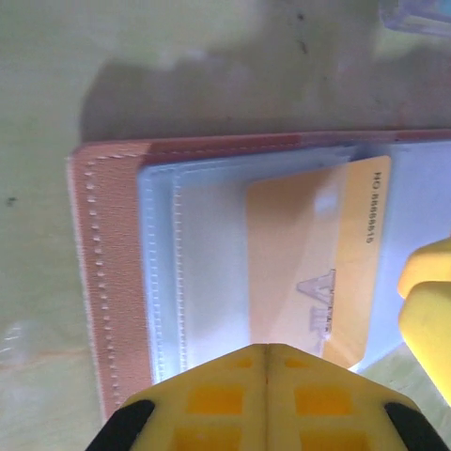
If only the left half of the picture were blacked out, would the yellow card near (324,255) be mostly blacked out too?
No
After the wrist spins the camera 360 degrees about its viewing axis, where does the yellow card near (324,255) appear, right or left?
Right
